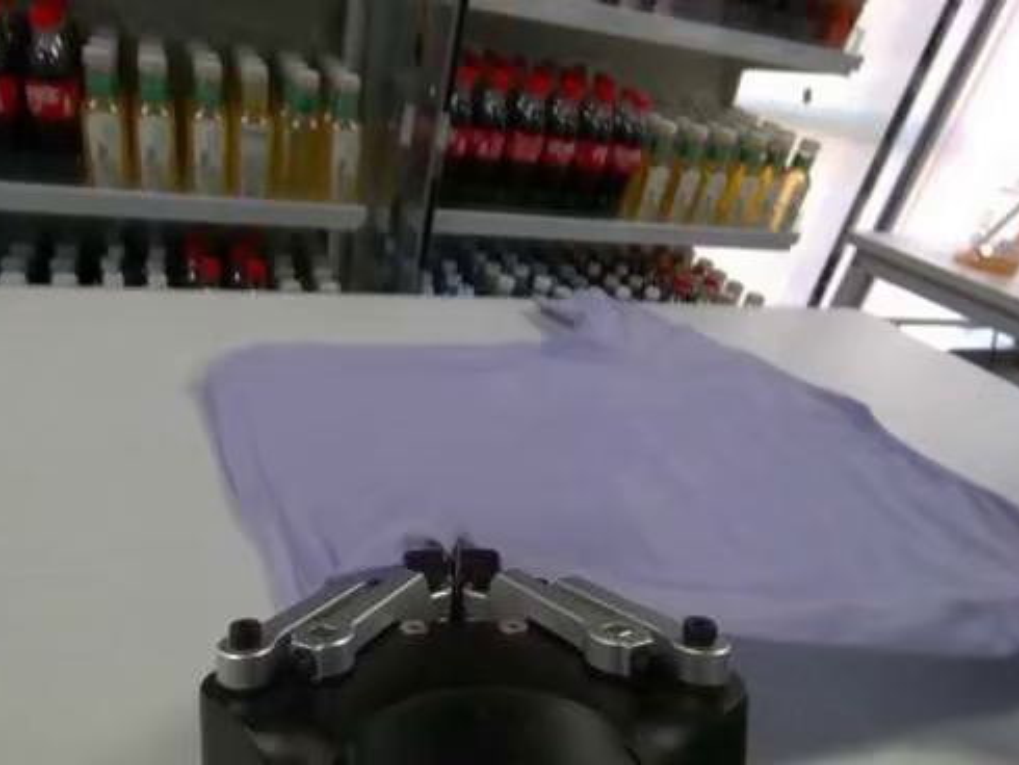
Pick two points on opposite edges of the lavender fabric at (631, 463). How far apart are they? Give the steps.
Actual span ≈ 56.9 cm
Opposite edges: (213, 429), (992, 493)
Apparent span = √((992 - 213)² + (493 - 429)²) = 782 px
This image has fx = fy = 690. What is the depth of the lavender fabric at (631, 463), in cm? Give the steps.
Depth = focal length × actual span / apparent span = 690 × 56.9 / 782 = 50.2 cm
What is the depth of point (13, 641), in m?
0.296
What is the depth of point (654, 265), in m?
1.535
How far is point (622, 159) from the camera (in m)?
1.273
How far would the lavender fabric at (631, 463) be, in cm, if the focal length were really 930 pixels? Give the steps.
Depth = focal length × actual span / apparent span = 930 × 56.9 / 782 = 67.7 cm
